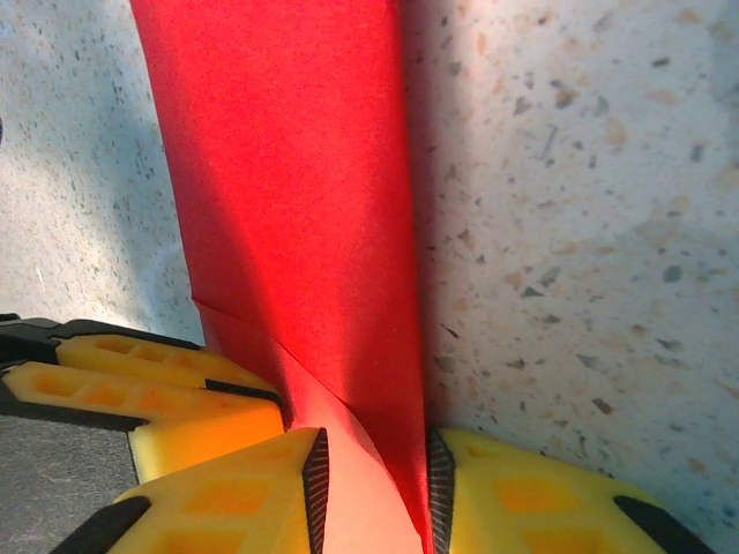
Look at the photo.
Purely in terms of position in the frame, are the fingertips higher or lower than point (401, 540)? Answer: Higher
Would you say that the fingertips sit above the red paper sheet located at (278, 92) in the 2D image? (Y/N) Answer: N
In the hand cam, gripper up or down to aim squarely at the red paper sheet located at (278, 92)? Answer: Up
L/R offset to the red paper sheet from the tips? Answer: 0.8 inches to the left
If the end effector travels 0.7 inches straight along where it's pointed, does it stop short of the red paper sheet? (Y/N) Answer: Y
